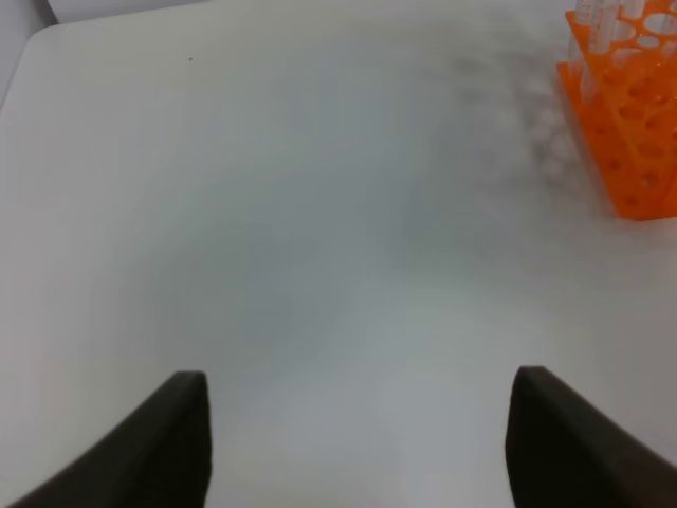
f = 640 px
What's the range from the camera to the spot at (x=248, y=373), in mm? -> about 328 mm
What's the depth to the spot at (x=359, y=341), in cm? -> about 33.4 cm
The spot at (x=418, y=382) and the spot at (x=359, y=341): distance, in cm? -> about 3.8 cm
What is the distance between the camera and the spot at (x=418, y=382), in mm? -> about 316 mm
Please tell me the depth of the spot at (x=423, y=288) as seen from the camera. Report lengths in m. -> about 0.352 m
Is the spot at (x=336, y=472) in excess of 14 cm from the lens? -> yes
